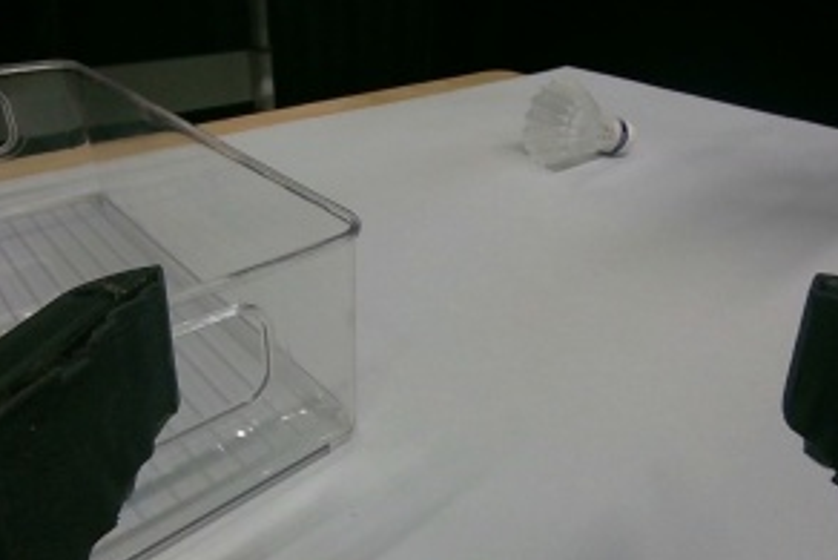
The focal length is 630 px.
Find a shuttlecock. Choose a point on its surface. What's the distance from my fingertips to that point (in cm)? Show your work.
Where the fingertips would meet: pixel (475, 311), depth ≈ 11.4 cm
Shuttlecock: pixel (575, 133), depth ≈ 43.2 cm
Forward = object depth - fingertip depth = 43.2 - 11.4 = 31.8 cm
Right of the fingertips ≈ 9.7 cm
Down from the fingertips ≈ -10.2 cm
Distance = sqrt(forward^2 + right^2 + down^2) = sqrt(31.8^2 + 9.7^2 + (-10.2)^2) = 34.8 cm
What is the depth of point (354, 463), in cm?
20.0
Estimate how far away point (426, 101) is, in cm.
57.6
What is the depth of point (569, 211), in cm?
38.0
